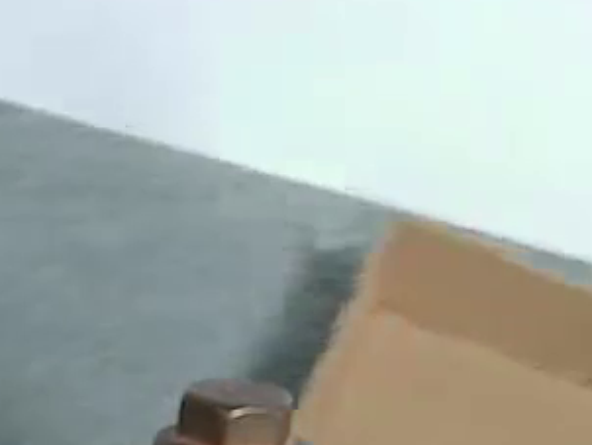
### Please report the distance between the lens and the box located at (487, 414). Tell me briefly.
Looks like 37.2 centimeters.

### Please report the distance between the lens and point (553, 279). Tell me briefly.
It's roughly 37.2 centimeters from the lens.

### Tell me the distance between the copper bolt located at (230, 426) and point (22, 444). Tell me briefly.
I'd say 24.0 centimeters.

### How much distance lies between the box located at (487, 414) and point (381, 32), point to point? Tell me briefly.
Best guess: 18.3 centimeters.

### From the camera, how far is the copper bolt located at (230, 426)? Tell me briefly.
Estimated at 11.3 centimeters.

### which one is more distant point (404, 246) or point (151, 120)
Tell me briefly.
Point (151, 120) lies farther out.

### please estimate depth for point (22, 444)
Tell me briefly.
Somewhere near 32.6 centimeters.

